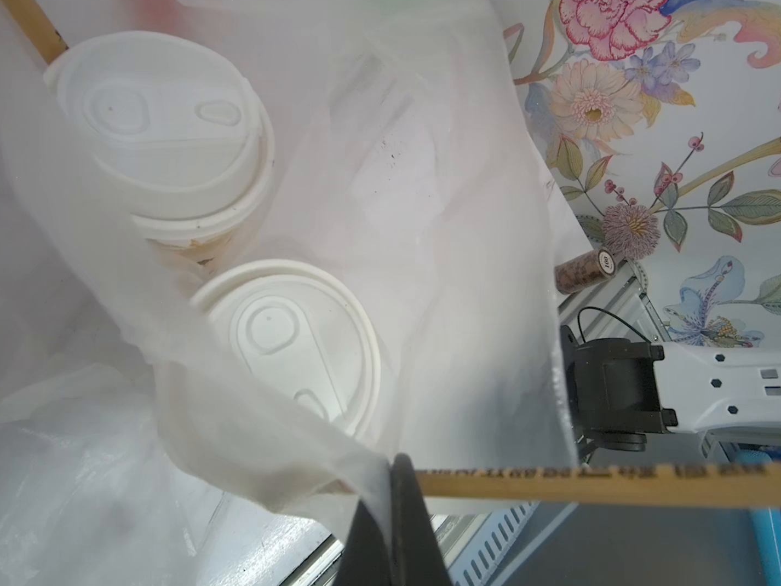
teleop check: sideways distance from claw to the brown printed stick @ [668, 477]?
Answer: 50 mm right
